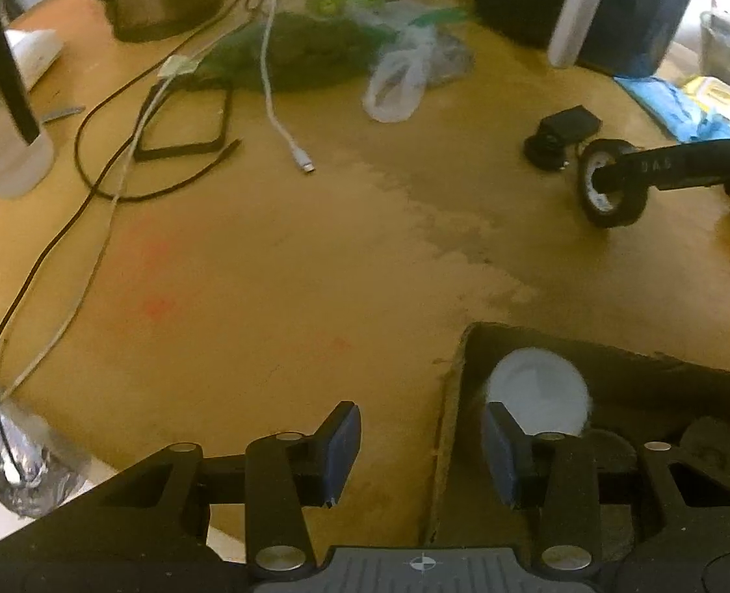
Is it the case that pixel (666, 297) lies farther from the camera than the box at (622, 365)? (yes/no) yes
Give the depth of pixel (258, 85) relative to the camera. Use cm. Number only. 42.4
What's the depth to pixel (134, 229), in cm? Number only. 35.4
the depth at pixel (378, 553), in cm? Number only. 6.3
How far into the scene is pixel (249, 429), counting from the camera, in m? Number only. 0.284
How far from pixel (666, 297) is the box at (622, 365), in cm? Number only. 15.6
